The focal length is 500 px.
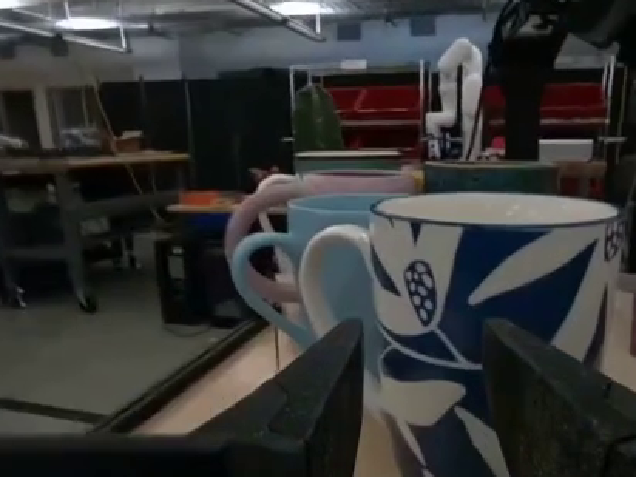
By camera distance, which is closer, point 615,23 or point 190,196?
point 615,23

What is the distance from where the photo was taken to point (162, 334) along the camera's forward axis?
10.018 ft

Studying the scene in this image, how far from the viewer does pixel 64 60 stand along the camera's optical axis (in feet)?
16.84

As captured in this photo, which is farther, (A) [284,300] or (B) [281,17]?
(B) [281,17]

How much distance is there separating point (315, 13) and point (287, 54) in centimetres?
48.2

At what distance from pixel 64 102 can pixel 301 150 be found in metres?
5.07

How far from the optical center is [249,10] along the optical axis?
5.08 meters

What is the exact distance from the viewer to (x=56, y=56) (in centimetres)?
514.6

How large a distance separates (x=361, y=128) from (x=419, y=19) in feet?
6.45

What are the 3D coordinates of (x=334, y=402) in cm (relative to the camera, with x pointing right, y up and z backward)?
(0.2, -2.3, -6.9)

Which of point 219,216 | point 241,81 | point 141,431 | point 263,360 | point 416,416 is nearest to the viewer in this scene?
point 416,416

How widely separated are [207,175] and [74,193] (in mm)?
1098

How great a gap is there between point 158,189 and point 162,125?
828 millimetres

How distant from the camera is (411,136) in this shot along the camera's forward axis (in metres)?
3.54

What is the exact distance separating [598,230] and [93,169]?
4202 mm

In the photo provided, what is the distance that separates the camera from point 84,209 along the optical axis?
3.72 meters

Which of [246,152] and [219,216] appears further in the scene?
[246,152]

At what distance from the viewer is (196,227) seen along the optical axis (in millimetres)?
3476

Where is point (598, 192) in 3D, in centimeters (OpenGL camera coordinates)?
(169.5, 28.5, -283.9)

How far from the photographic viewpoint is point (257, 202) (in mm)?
343

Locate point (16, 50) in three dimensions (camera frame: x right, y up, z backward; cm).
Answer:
(-278.3, 174.9, -512.0)

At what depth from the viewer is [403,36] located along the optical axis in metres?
4.92

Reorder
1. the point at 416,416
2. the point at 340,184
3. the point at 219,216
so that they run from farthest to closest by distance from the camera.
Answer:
the point at 219,216, the point at 340,184, the point at 416,416
